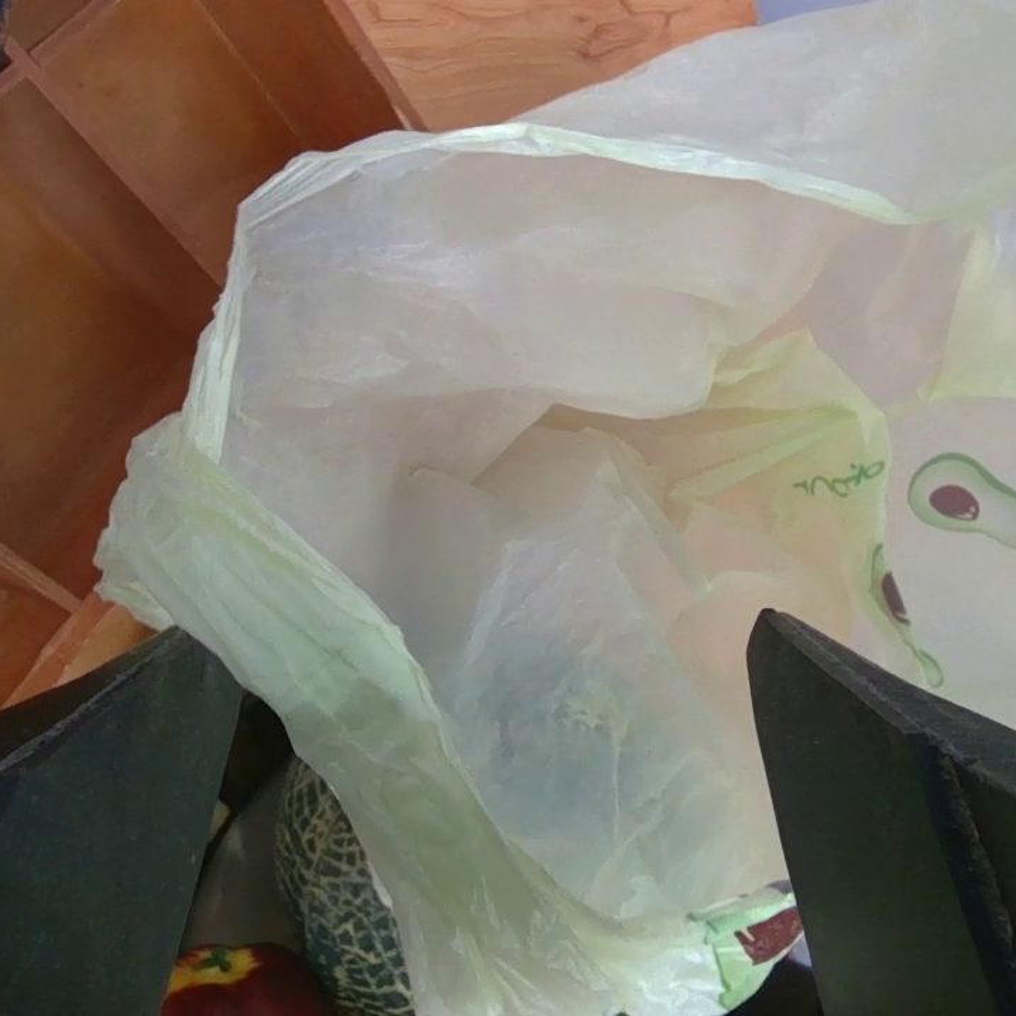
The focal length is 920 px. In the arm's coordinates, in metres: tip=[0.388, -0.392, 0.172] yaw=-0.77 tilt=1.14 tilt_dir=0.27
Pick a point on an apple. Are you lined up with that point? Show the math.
Apple: pixel (251, 978)
Where the gripper would land if lowered vertically: (94, 592)
Gap right in the image ≈ 0.016 m
Gap up in the image ≈ -0.093 m
Image right, in the arm's axes = (cos(yaw), sin(yaw)) = (cos(-0.77), sin(-0.77)) = (0.718, -0.696)
Image up, in the arm's axes = (-sin(yaw), cos(yaw)) = (0.696, 0.718)
Move = gap right × image right + gap up × image up = 0.016 × (0.718, -0.696) + (-0.093) × (0.696, 0.718) = (-0.053, -0.078) m
New position = tip + move = (0.388, -0.392) + (-0.053, -0.078) = (0.335, -0.470) m
Distance to move = √((-0.053)² + (-0.078)²) = 0.094 m
Lined up (within 0.02 m)? 0.094 ≥ 0.02, so no
